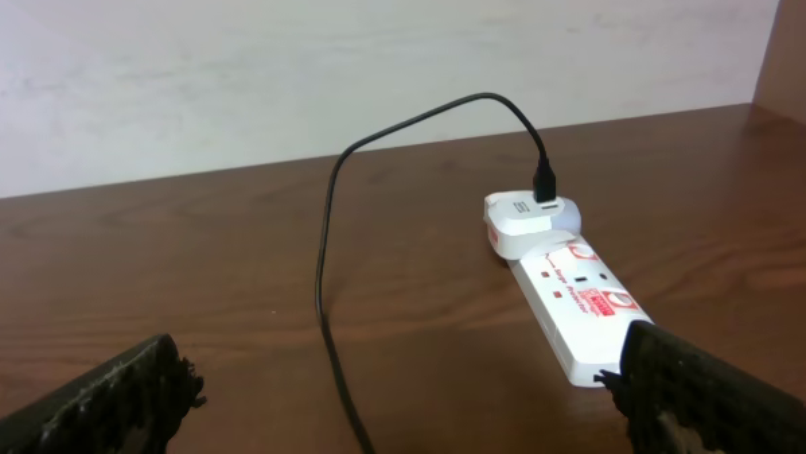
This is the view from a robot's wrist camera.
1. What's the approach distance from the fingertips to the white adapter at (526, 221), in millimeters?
The along-axis distance from the fingertips to the white adapter at (526, 221) works out to 232 millimeters.
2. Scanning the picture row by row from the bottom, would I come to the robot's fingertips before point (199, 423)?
No.
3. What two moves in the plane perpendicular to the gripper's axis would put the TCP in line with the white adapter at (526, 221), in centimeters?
To line the gripper up with the white adapter at (526, 221) in its own frame, it should move 10.4 centimeters to the right and 7.7 centimeters down.
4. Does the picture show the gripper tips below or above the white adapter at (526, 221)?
The gripper tips appear below the white adapter at (526, 221) in the picture.
